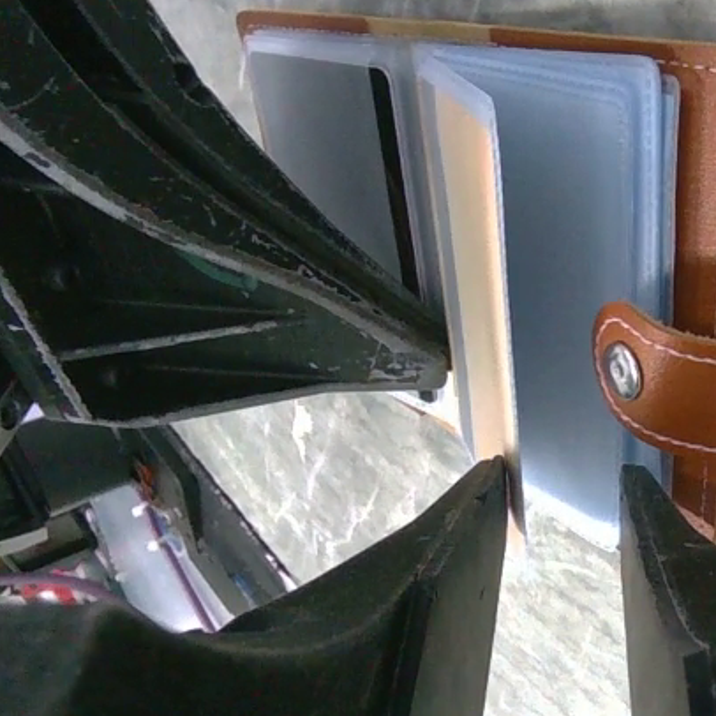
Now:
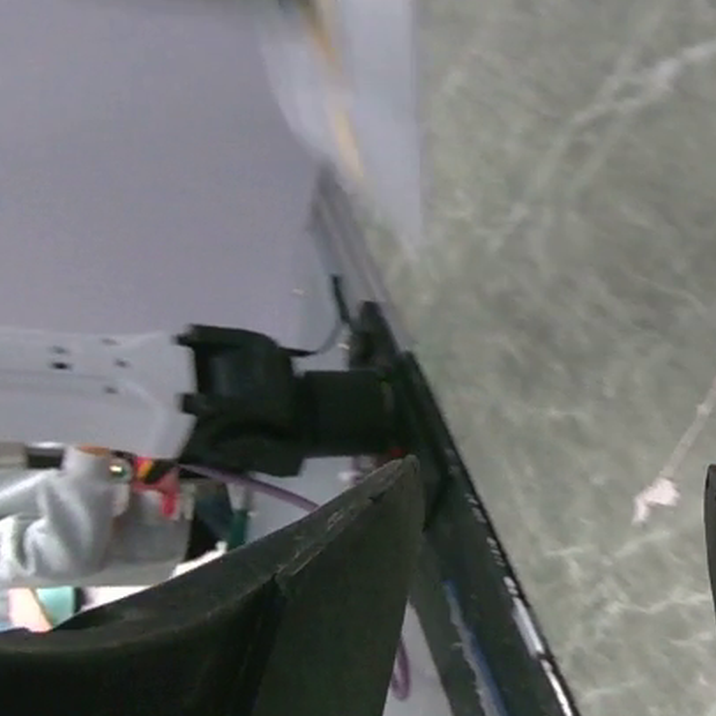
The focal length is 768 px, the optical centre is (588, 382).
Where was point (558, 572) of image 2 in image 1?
[288, 533]
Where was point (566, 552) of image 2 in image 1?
[284, 510]
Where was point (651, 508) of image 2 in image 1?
[306, 440]
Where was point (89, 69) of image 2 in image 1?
out of view
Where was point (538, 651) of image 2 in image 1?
hidden
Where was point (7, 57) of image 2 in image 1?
out of view
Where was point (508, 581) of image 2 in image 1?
[268, 556]
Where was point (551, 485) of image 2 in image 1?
[246, 450]
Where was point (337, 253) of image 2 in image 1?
hidden
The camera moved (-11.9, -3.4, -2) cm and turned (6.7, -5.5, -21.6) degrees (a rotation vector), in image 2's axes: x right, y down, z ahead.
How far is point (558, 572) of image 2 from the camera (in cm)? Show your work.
In image 1: (288, 533)
Lens distortion: small
Without the rotation = (288, 533) rotated by (-6.7, 5.5, 21.6) degrees = (313, 512)
Parallax in x = 313 − 558 = -245 px
Pixels from centre = 313 − 588 = -275 px
Depth = (focal length × move right − pixels from centre × move ahead) ÷ parallax = (768 × (-11.9) − (-275) × (-2)) ÷ (-245) = (-9139.2 − 550) ÷ (-245) = -9689.2 ÷ (-245) = 39.5 cm
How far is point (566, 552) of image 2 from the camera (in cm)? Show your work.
In image 1: (284, 510)
Lens distortion: small
Without the rotation = (284, 510) rotated by (-6.7, 5.5, 21.6) degrees = (319, 489)
Parallax in x = 319 − 566 = -247 px
Pixels from centre = 319 − 588 = -269 px
Depth = (focal length × move right − pixels from centre × move ahead) ÷ parallax = (768 × (-11.9) − (-269) × (-2)) ÷ (-247) = (-9139.2 − 538) ÷ (-247) = -9677.2 ÷ (-247) = 39.2 cm
